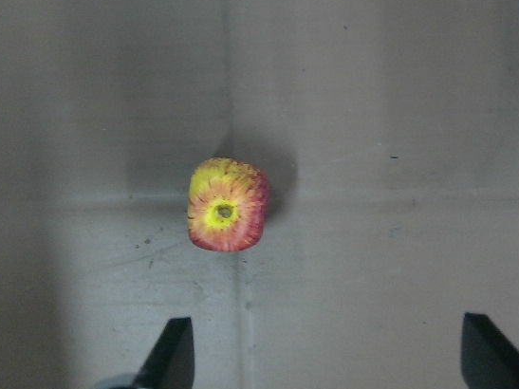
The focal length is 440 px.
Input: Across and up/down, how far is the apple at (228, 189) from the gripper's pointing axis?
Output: left 0.057 m, then up 0.030 m
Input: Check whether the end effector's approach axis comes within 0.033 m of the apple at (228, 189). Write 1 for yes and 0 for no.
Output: 0
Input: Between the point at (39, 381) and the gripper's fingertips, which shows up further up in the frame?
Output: the gripper's fingertips
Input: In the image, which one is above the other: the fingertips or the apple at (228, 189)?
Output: the apple at (228, 189)
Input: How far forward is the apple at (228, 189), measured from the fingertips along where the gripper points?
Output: 0.148 m
